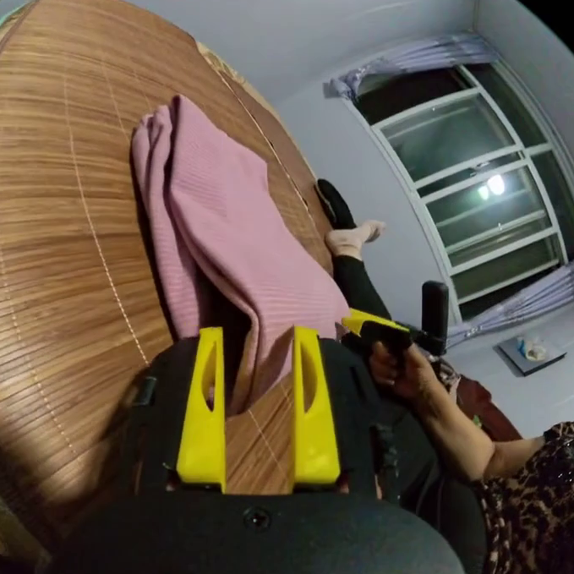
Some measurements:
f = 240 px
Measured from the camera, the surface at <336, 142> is 217 centimetres away.
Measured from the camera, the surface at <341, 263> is 76 centimetres away.
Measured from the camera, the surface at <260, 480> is 17 centimetres away.
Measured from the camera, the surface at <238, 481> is 15 centimetres away.
